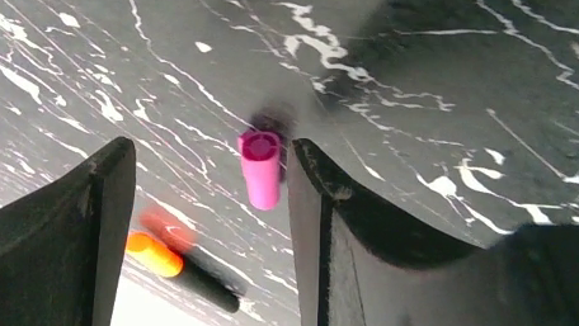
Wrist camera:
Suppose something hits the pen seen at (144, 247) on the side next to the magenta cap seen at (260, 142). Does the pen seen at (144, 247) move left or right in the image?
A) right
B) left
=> B
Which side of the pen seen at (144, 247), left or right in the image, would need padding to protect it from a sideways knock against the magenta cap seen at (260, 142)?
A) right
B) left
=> A
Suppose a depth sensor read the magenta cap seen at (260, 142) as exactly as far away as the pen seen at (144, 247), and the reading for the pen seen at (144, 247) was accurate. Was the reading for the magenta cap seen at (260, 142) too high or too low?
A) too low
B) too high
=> B
